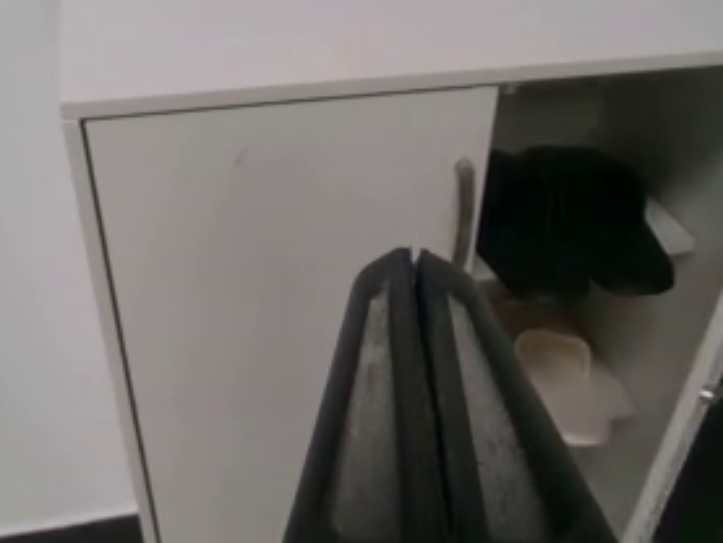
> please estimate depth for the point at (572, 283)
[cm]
76.3 cm
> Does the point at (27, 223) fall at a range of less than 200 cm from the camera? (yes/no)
Yes
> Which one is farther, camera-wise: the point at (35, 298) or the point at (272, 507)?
The point at (35, 298)
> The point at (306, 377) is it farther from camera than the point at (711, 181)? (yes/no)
No
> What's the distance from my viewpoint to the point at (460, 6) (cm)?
65.7 cm
